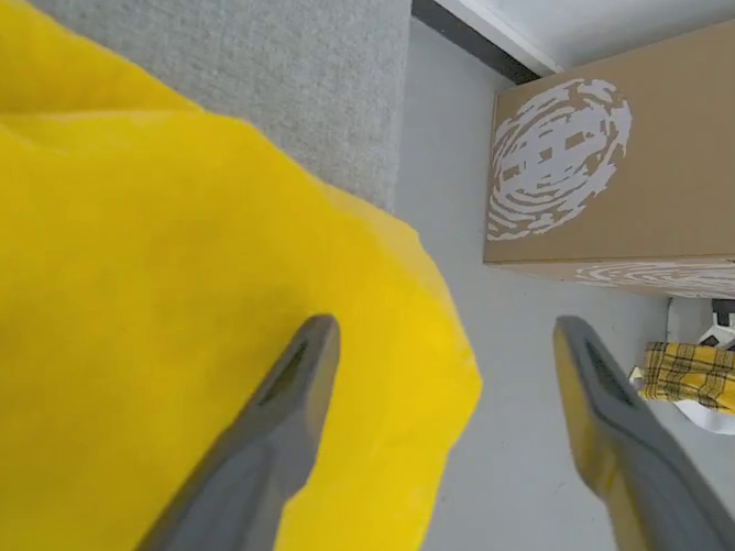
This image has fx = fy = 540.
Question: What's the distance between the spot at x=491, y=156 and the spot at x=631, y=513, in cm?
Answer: 67.6 cm

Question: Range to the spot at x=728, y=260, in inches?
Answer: 17.8 in

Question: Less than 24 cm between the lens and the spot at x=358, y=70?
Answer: Yes

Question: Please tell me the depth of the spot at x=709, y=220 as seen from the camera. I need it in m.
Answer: 0.467 m

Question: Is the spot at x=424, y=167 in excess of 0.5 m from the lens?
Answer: Yes

